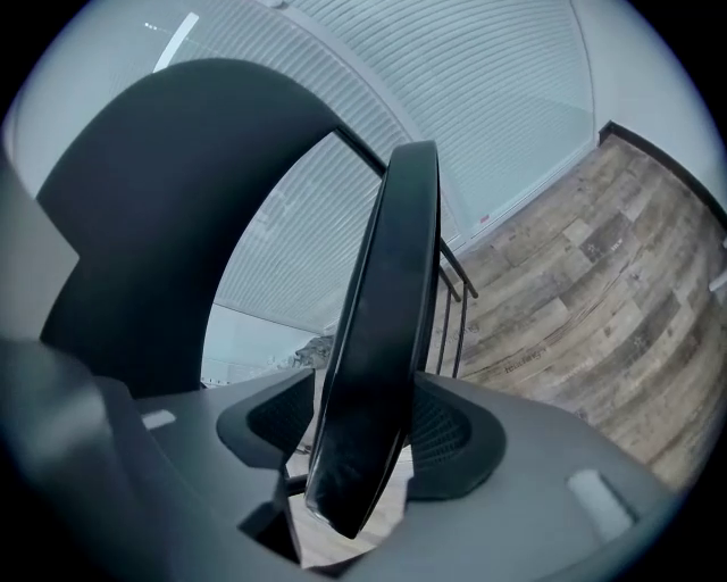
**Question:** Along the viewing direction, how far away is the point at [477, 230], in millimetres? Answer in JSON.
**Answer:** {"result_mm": 714}

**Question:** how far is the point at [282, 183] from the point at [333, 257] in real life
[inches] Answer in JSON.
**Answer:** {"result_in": 13.6}

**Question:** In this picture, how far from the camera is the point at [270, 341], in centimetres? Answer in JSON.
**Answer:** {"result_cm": 122.8}

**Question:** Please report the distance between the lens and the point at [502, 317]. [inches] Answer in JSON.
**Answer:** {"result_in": 22.5}

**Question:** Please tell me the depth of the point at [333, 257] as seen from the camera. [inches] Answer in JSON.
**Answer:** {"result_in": 28.0}

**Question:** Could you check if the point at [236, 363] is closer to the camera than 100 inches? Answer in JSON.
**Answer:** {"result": true}

